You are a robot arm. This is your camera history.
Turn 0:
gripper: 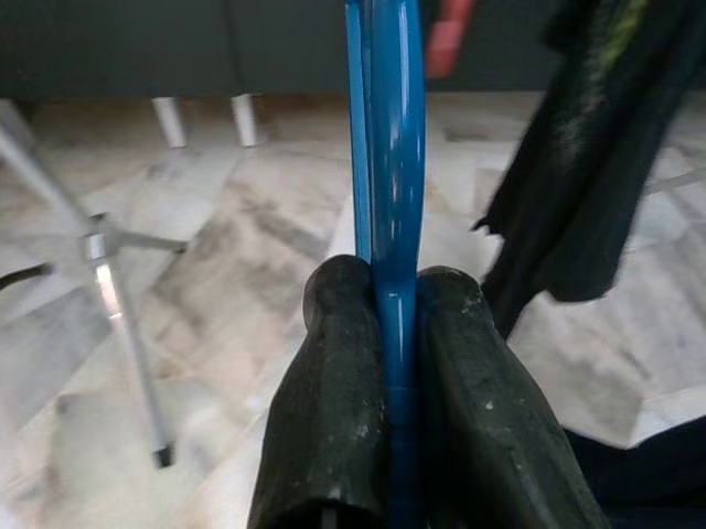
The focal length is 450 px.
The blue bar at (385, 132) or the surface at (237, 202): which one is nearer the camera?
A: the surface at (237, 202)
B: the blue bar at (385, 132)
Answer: B: the blue bar at (385, 132)
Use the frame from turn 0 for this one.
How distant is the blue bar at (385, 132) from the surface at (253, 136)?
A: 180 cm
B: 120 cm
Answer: B: 120 cm
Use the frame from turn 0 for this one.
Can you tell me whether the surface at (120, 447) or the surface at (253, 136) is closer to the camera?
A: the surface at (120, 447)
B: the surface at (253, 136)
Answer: A: the surface at (120, 447)
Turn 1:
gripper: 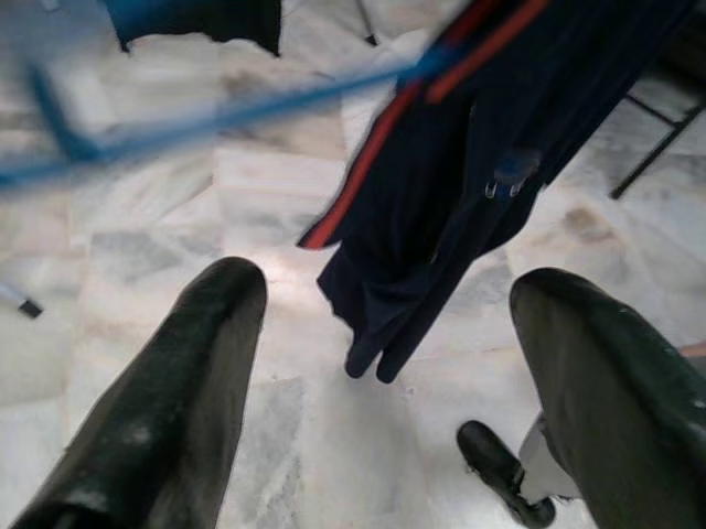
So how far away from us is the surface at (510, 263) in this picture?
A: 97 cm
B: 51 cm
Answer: A: 97 cm
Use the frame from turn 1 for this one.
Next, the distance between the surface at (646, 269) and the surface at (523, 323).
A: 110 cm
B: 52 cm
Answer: A: 110 cm
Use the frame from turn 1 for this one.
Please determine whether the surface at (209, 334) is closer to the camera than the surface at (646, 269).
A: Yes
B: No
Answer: A: Yes
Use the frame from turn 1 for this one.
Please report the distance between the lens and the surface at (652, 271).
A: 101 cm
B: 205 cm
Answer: A: 101 cm
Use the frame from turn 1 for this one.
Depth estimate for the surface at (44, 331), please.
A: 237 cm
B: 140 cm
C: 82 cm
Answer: C: 82 cm
